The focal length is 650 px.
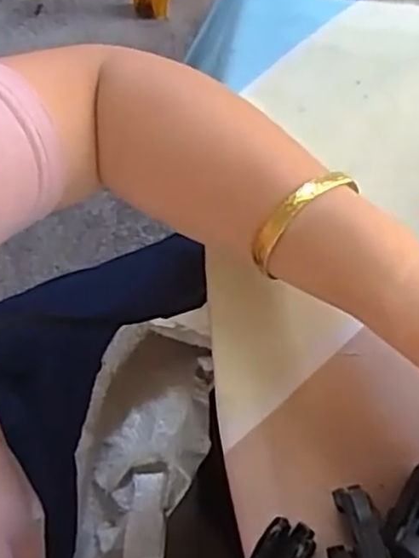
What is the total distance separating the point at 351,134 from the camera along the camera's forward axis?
14.36 inches

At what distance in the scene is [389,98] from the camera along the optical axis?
369 mm

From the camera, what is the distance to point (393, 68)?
373 millimetres

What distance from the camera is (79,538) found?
537 millimetres

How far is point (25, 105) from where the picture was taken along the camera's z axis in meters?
0.306

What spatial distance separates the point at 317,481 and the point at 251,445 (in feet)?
0.107

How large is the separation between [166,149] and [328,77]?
118mm

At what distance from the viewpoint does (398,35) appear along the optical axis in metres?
0.379

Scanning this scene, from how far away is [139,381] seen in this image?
0.559 metres

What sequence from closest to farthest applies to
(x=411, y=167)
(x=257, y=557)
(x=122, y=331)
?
(x=257, y=557) → (x=411, y=167) → (x=122, y=331)

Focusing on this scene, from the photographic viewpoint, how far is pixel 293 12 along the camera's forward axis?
0.386 metres

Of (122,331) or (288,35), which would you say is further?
(122,331)

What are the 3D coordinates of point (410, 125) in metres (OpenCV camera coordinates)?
(0.111, -0.086, 0.365)

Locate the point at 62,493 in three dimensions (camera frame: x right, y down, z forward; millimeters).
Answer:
(-118, 169, 522)

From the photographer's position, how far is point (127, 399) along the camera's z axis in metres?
0.557

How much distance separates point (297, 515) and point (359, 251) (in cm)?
12.6

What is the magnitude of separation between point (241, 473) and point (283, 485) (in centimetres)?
1.9

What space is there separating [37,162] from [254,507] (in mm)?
187

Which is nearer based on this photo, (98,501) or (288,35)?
(288,35)

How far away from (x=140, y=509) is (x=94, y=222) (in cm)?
79.7

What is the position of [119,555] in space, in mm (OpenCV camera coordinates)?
(-68, 204, 496)

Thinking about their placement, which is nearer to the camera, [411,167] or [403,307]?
[403,307]

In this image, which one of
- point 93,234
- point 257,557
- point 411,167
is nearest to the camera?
point 257,557
